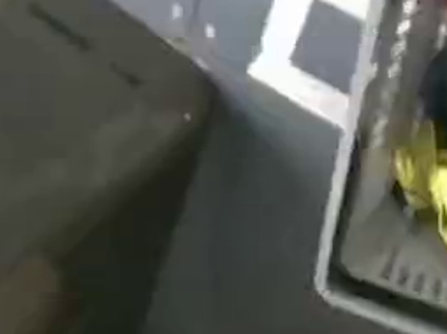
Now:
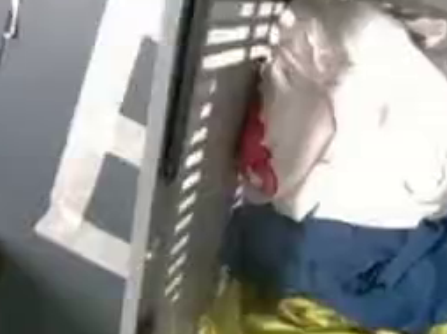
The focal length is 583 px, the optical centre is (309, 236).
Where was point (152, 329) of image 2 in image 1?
[363, 149]
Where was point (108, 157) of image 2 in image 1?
[315, 0]
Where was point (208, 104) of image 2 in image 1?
out of view
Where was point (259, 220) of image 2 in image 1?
out of view
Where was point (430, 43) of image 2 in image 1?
out of view
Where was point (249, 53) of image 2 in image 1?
out of view
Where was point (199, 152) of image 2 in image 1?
out of view
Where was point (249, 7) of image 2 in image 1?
out of view
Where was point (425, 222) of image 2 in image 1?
out of view
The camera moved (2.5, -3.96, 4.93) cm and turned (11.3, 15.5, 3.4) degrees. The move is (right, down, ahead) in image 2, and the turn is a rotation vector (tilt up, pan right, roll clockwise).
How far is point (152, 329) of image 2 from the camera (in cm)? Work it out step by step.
In image 1: (363, 149)
Lens distortion: small
With the camera's turn undone = (363, 149) rotated by (-11.3, -15.5, -3.4) degrees = (202, 267)
Disparity in y = 267 − 329 = -62 px
Pixels from centre = 267 − 236 = 31 px
Depth = (focal length × move down − pixels from centre × move ahead) / disparity = (583 × (-3.96) − 31 × 4.93) / (-62) = (-2308.68 − 152.83) / (-62) = -2461.51 / (-62) = 39.7 cm
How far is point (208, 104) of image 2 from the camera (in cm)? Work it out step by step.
In image 1: out of view, so can't triangulate
Depth by eye ≈ 36.3 cm
